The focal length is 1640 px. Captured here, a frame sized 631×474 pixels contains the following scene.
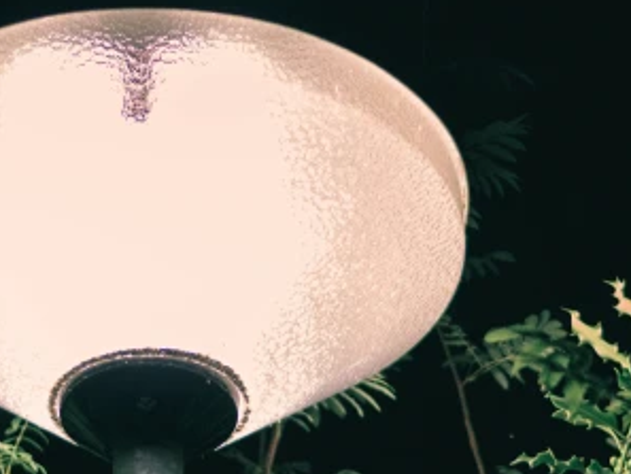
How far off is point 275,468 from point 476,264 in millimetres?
737

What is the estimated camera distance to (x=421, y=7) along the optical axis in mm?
4392

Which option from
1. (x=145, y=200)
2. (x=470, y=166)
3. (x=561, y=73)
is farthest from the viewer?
(x=561, y=73)

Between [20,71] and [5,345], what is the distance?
1.17 feet

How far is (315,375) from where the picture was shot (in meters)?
2.25

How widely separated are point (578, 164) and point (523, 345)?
4.95 ft

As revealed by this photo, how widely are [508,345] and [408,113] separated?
165 cm

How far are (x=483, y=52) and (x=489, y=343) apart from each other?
35.9 inches

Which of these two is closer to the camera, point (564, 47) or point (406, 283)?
point (406, 283)

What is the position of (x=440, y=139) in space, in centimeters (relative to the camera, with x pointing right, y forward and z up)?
(17, 228, 14)

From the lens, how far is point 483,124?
4331 millimetres

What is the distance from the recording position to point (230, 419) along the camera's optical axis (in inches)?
84.4

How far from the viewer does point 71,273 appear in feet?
6.92

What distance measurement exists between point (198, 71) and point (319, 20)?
8.08 ft

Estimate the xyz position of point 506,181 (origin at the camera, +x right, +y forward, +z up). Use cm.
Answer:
(51, 436, 15)

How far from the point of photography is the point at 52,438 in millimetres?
4200

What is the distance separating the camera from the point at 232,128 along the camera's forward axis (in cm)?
212

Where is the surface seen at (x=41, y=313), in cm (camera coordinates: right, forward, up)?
(-35, 213, -10)

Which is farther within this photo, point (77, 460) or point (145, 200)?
point (77, 460)

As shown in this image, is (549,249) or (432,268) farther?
(549,249)

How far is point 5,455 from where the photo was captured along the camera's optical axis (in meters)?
3.45

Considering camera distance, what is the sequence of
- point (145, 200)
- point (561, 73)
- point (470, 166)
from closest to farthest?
1. point (145, 200)
2. point (470, 166)
3. point (561, 73)

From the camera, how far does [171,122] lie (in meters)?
2.13
